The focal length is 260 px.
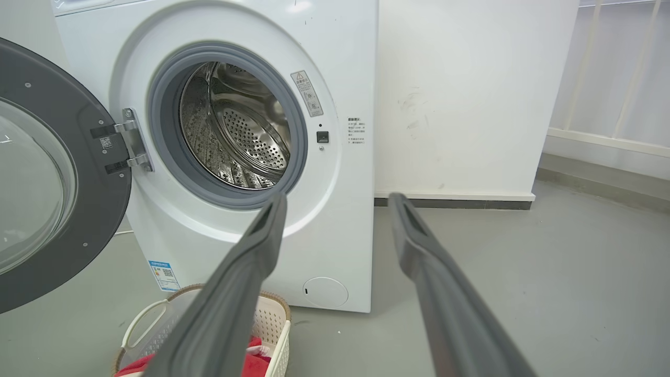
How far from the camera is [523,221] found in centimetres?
101.6

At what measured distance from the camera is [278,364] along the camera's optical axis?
1.445 feet

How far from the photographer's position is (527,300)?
2.269 ft

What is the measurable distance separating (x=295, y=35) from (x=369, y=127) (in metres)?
0.19

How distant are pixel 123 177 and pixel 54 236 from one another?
0.15m

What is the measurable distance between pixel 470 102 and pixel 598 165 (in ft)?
3.23

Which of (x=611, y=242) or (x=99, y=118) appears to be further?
(x=611, y=242)

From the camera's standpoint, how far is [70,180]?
459 millimetres

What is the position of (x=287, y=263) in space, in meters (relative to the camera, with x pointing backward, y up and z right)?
(-0.617, -0.184, -0.109)

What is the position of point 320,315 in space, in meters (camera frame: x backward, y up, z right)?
(-0.692, -0.347, -0.034)

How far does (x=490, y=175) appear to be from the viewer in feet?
3.43

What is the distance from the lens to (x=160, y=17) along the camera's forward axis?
43.6 cm

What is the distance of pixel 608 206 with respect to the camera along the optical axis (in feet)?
3.51

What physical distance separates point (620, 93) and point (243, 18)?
5.618ft

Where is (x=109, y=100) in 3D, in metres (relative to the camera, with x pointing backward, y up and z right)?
(-0.510, 0.173, -0.452)

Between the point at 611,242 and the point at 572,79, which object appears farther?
the point at 572,79

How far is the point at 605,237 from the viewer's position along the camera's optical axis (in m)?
0.89

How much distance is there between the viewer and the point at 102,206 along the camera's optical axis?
51.2cm

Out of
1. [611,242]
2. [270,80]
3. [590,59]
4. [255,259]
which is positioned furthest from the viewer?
[590,59]

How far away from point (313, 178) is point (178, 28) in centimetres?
35.7

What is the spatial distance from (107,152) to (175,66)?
0.723ft

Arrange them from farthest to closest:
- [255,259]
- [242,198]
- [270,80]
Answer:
[242,198] > [270,80] > [255,259]
